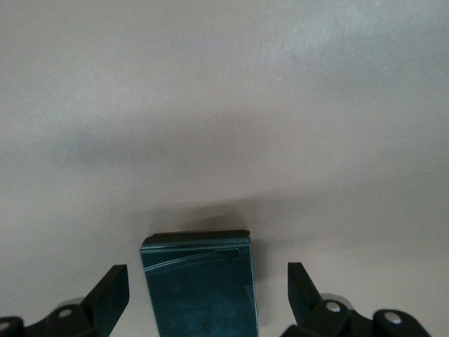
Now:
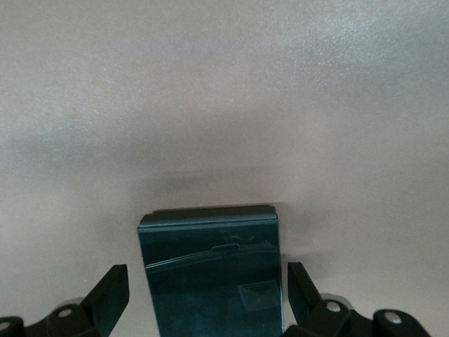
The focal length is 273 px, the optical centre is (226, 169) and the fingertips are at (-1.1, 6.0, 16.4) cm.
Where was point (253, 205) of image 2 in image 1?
[232, 229]
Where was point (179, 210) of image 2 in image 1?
[174, 233]
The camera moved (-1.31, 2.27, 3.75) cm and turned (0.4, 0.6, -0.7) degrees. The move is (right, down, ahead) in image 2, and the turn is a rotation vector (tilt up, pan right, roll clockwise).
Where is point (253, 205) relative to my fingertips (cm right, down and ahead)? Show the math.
Match in image 1: (232, 229)
Lens distortion: small
With the camera's turn undone = (232, 229) rotated by (-0.4, -0.6, 0.7) degrees = (228, 231)
Disparity in y = 231 - 205 = 26 px
Pixels from centre = 231 - 169 = 62 px
Depth = (focal length * move down - pixels from centre * move ahead) / disparity = (273 * 2.27 - 62 * 3.75) / 26 = (619.71 - 232.5) / 26 = 387.21 / 26 = 14.9 cm
Right of the camera = (x - centre x) * depth / focal length = (253 - 226) * 14.9 / 273 = 1.5 cm
Down from the camera = (y - centre y) * depth / focal length = (205 - 169) * 14.9 / 273 = 2.0 cm
Offset = (right, down, depth) - fingertips = (1.5, 2.0, 14.9) - (-1.1, 6.0, 16.4) = (2.6, -4.0, -1.5) cm
If I closed now, would that point be between the fingertips? no
